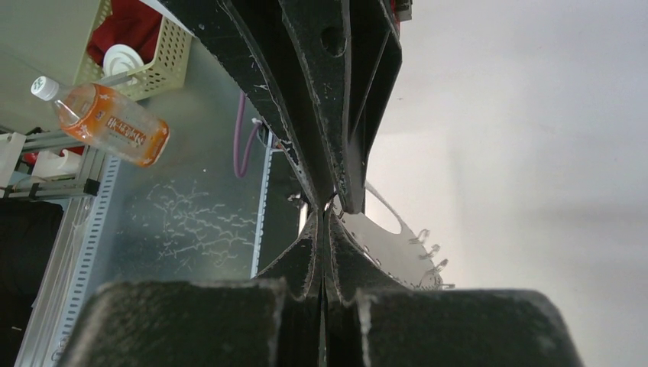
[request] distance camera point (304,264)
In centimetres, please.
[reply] 8.8
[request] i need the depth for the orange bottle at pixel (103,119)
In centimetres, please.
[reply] 50.2
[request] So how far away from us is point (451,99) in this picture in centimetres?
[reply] 46.2
